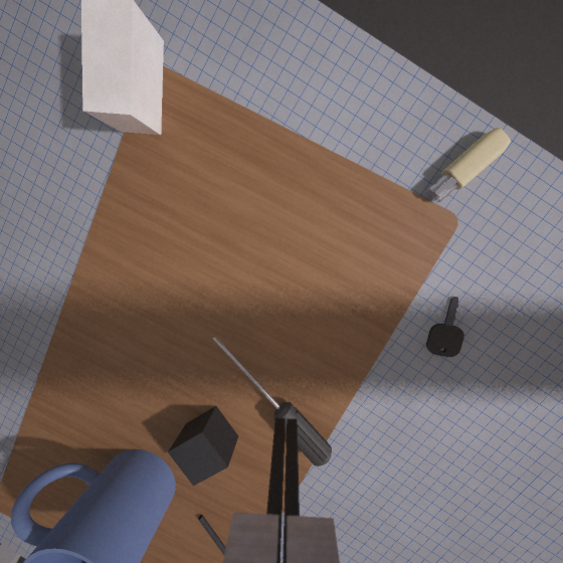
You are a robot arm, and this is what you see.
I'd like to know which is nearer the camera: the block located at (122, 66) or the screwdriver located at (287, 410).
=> block
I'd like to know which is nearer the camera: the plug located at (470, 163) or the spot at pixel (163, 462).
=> plug located at (470, 163)
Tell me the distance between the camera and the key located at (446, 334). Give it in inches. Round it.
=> 9
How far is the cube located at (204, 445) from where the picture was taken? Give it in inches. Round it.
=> 9
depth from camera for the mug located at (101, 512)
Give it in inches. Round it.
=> 8
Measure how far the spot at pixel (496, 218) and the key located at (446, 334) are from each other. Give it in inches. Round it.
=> 4
